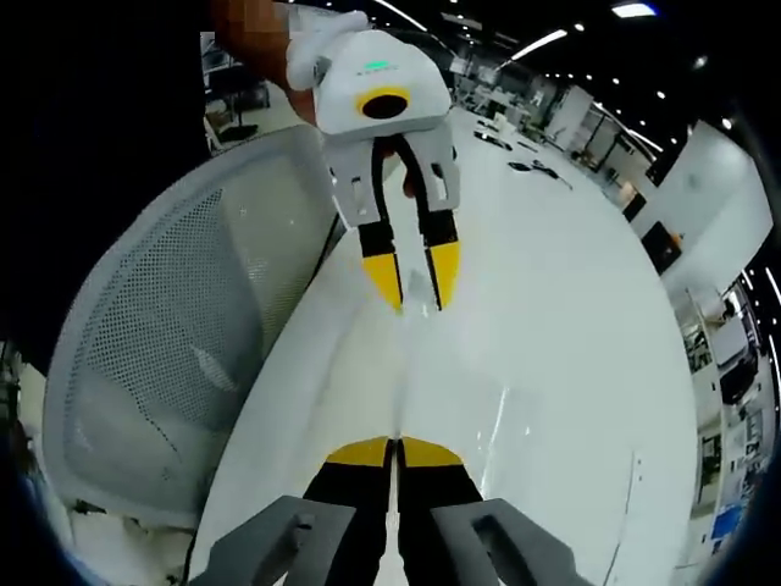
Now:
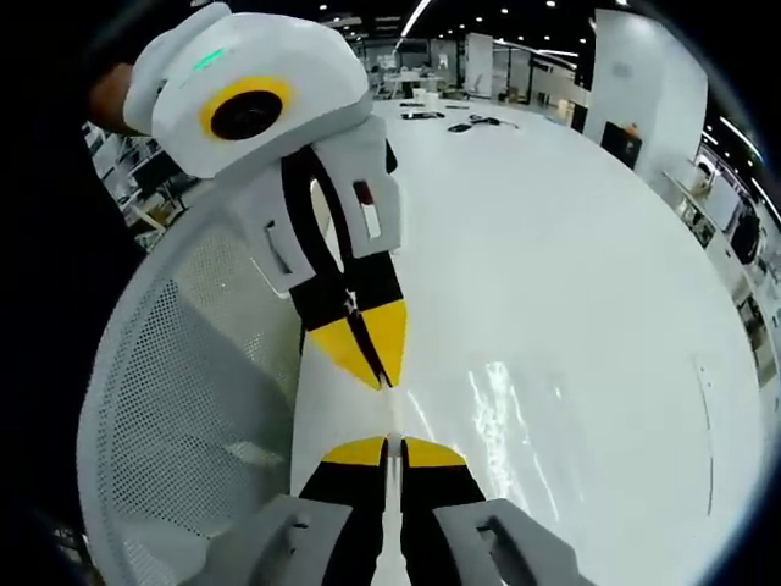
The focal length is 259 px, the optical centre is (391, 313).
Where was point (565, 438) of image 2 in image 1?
[492, 455]
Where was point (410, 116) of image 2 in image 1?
[483, 136]
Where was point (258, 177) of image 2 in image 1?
[355, 144]
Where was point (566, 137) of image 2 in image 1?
[611, 216]
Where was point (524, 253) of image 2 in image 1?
[522, 293]
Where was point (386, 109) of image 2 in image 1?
[463, 120]
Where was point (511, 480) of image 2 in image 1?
hidden
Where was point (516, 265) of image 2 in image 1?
[511, 300]
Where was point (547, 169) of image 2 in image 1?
[579, 235]
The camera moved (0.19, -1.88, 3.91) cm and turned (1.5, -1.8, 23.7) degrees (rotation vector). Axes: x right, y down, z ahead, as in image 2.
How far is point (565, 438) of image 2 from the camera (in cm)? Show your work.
Match in image 1: (492, 455)
Lens distortion: too large to triangulate
Depth ≈ 17.7 cm
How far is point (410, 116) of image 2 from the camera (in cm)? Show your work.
Match in image 1: (483, 136)
Lens distortion: too large to triangulate
Depth ≈ 74.2 cm
